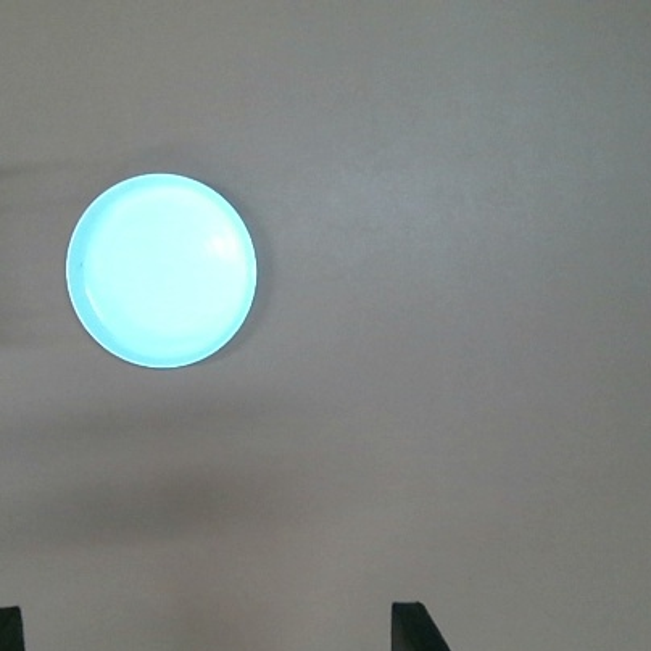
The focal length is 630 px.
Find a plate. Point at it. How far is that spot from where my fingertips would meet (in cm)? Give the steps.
Where the fingertips would meet: at (207, 616), depth: about 16.4 cm
Plate: at (160, 258), depth: about 61.3 cm
Forward = object depth - fingertip depth = 61.3 - 16.4 = 44.9 cm
Right of the fingertips: about -7.6 cm
Down from the fingertips: about -18.8 cm
Total distance = sqrt(forward^2 + right^2 + down^2) = sqrt(44.9^2 + (-7.6)^2 + (-18.8)^2) = 49.3 cm
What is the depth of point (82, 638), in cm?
68.2
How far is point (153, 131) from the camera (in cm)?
59.7
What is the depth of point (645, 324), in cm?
60.0
